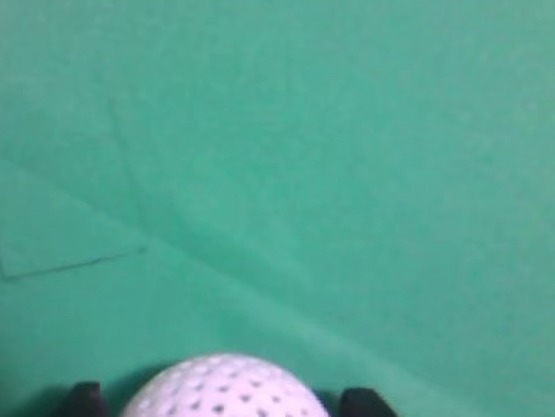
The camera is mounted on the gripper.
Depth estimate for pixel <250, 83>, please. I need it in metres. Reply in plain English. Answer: The depth of pixel <250, 83> is 0.146 metres.
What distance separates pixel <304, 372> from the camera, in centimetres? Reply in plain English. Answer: Pixel <304, 372> appears at a camera distance of 14.0 centimetres.
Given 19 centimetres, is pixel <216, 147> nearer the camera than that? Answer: yes
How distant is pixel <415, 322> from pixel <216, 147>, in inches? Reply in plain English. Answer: From pixel <216, 147> to pixel <415, 322> it is 2.1 inches.
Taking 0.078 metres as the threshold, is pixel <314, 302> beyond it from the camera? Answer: yes
